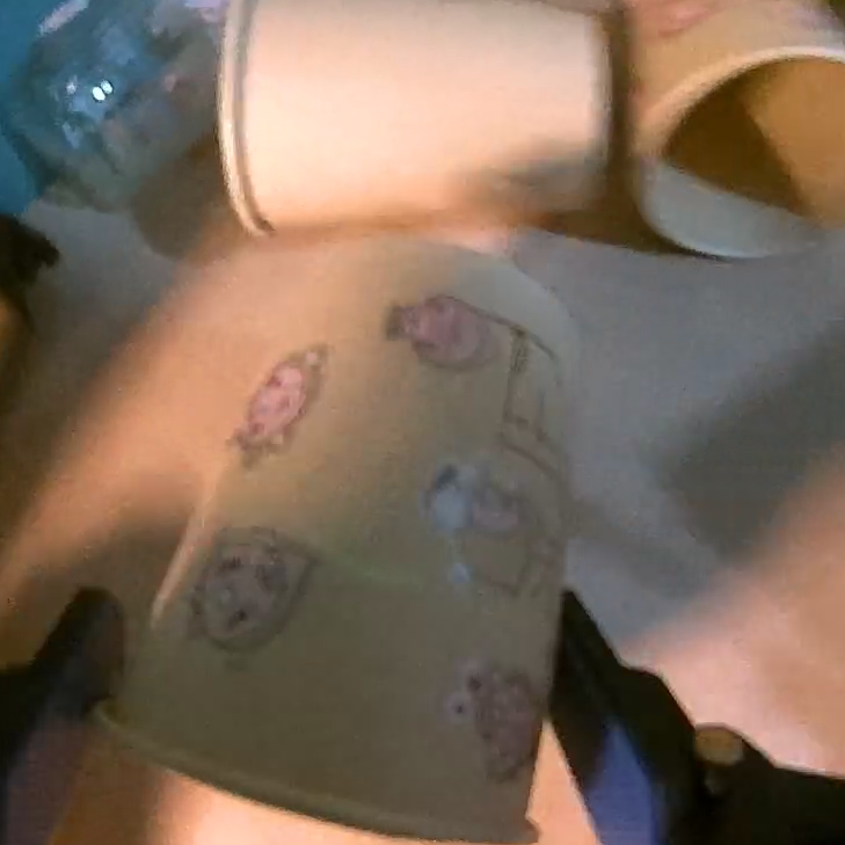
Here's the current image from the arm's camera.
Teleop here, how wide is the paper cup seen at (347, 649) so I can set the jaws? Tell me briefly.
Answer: The width of the paper cup seen at (347, 649) is 5.0 cm.
